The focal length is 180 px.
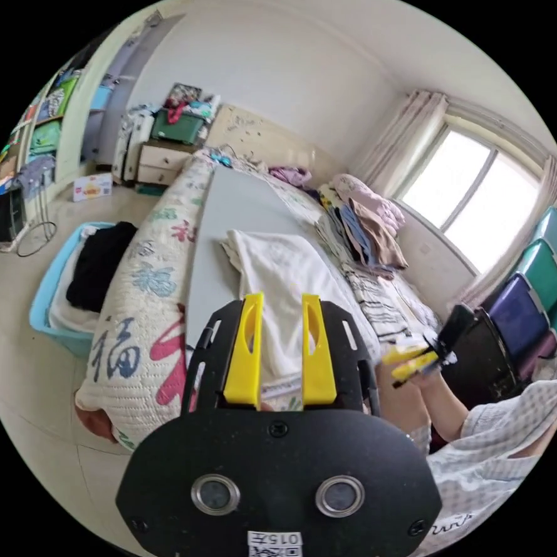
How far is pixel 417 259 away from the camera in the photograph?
4.894ft

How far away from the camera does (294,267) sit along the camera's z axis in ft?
1.399

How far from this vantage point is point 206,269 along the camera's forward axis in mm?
349

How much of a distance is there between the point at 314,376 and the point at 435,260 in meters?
2.015

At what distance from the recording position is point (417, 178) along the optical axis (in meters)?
1.642

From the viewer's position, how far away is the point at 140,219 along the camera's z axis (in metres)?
1.090

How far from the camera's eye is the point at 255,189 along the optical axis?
3.519 feet

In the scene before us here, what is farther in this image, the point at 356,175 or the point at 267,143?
the point at 356,175

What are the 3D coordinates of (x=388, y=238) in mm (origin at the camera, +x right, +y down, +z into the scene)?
(554, -211, 777)

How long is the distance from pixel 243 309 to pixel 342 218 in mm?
942

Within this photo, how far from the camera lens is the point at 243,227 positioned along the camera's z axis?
577 millimetres

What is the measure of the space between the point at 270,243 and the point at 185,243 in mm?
224

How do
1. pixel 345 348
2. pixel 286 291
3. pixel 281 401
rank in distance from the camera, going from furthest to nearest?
pixel 286 291
pixel 281 401
pixel 345 348

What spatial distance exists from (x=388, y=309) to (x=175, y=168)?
1.958 metres

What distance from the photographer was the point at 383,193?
178.5cm

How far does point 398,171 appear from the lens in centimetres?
160.7

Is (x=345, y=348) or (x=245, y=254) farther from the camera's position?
(x=245, y=254)

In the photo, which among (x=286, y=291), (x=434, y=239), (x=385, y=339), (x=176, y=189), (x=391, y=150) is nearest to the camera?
(x=286, y=291)

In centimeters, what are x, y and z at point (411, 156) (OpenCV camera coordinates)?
(157.6, -151.3, 144.4)

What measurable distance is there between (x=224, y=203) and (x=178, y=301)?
512 mm

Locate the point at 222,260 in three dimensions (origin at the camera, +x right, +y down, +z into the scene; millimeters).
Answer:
(-129, -41, 393)

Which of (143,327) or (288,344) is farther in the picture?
(288,344)
